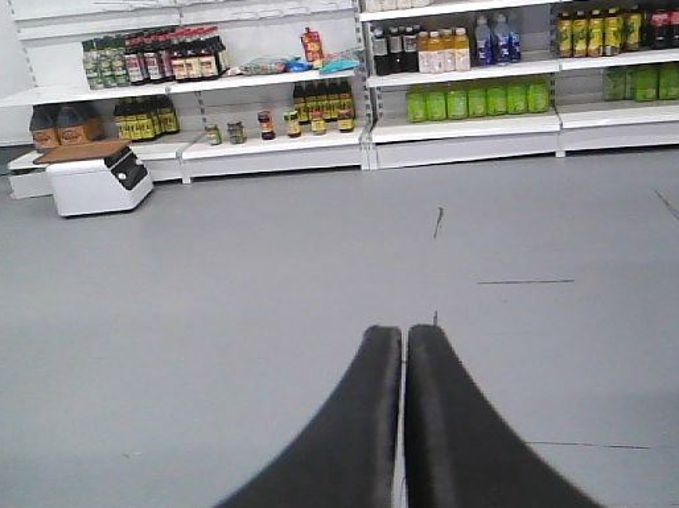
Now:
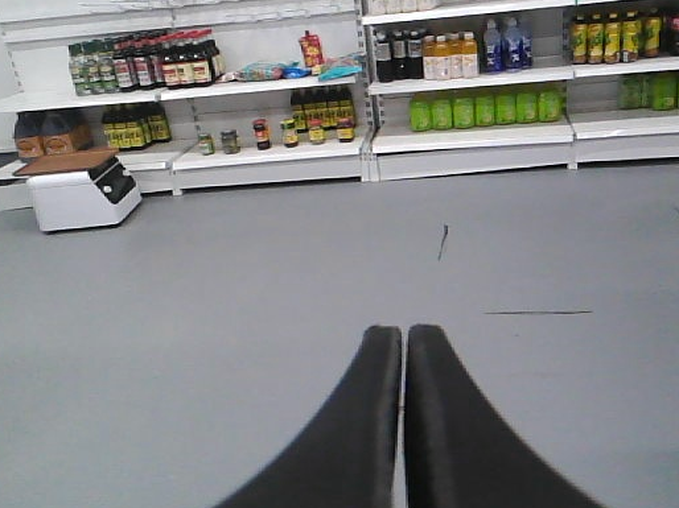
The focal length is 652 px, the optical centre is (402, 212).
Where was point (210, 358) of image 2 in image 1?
[227, 324]
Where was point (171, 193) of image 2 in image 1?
[181, 181]
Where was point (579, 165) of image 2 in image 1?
[566, 153]
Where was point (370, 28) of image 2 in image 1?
[367, 24]
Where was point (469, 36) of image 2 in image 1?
[461, 31]
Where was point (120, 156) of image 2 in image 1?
[133, 146]
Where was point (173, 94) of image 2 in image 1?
[182, 87]
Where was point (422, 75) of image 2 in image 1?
[417, 69]
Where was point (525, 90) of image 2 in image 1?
[514, 83]
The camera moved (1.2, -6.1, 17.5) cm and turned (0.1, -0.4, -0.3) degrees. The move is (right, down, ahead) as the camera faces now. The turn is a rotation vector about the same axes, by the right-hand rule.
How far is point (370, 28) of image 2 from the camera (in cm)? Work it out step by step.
In image 1: (367, 24)
Lens distortion: small
With the camera's turn undone = (367, 24) rotated by (-0.1, 0.4, 0.3) degrees = (373, 25)
Shift in x = 373 - 370 = 3 px, too small to triangulate
Depth by eye ≈ 309.7 cm
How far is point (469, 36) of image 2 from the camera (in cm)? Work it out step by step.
In image 1: (461, 31)
Lens distortion: small
With the camera's turn undone = (461, 31) rotated by (-0.1, 0.4, 0.3) degrees = (467, 32)
Shift in y = 32 - 36 = -4 px, too small to triangulate
Depth by eye ≈ 283.1 cm
